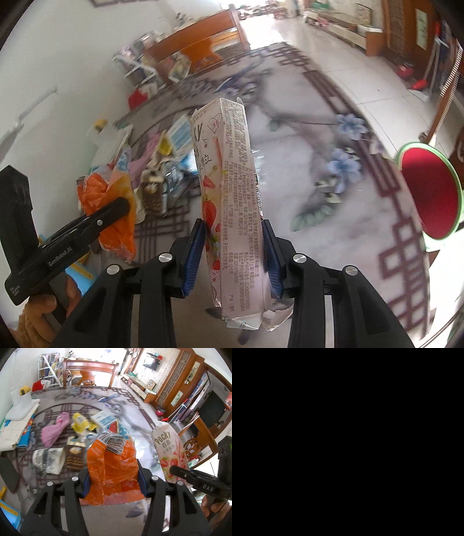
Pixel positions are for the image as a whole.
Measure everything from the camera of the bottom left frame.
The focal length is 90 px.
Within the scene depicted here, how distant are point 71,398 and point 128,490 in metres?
0.480

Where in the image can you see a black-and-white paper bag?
(49, 459)

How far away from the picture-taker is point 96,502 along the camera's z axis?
3.03 inches

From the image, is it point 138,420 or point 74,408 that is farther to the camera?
point 138,420

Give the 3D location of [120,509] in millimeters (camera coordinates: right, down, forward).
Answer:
(15, 193, 185)

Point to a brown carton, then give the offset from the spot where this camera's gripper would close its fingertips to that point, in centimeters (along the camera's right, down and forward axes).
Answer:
(75, 458), offset (-10.1, 1.5, 7.7)

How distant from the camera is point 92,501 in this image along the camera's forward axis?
0.258 feet

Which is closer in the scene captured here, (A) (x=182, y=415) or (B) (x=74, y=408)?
(B) (x=74, y=408)

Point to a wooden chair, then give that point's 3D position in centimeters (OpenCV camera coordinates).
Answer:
(90, 372), at (-18.6, -48.6, 50.5)

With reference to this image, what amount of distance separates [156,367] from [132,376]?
1.165 metres

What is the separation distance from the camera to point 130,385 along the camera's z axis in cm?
287.2

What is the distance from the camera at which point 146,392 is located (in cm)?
230.0

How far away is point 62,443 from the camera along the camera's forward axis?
25.1cm

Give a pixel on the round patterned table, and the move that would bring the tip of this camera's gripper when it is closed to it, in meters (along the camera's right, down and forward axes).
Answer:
(130,408), offset (0.087, -0.205, 0.354)

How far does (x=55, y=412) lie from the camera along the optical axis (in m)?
0.314

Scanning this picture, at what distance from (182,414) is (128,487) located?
2.946 metres

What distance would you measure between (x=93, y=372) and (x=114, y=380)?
315.9cm

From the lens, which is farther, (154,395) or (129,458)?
(154,395)

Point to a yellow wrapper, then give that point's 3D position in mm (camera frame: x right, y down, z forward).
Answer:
[81, 423], at (-96, -43, 236)

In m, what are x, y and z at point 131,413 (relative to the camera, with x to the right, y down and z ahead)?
(0.083, -0.134, 0.456)

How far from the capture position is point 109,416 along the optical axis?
0.255 metres

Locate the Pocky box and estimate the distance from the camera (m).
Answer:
(169, 453), 0.156 m

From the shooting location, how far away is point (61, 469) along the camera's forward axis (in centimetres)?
20.5
